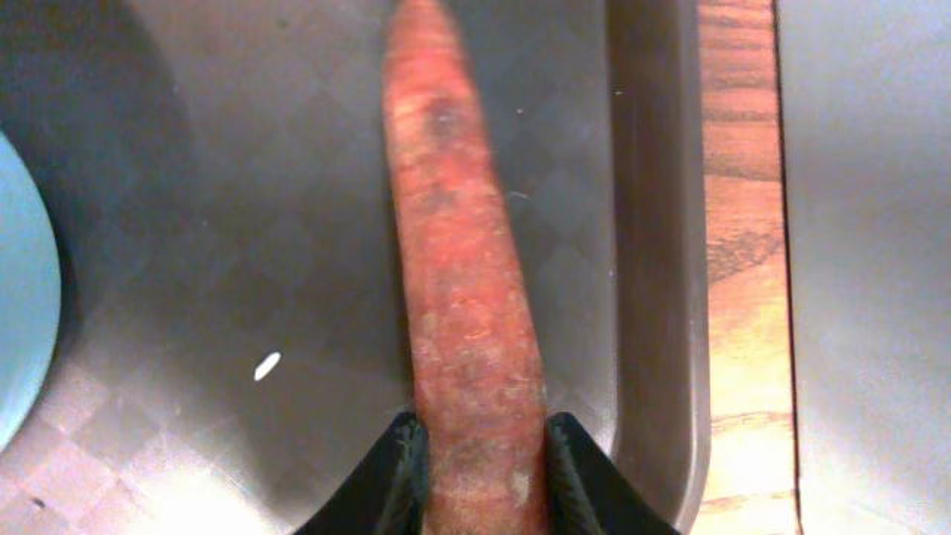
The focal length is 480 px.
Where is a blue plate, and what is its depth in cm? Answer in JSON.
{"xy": [27, 244], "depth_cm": 8.1}
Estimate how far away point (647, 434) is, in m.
0.114
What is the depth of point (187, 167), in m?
0.099
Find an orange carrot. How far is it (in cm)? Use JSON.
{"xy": [477, 361], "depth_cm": 8.9}
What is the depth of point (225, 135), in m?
0.100
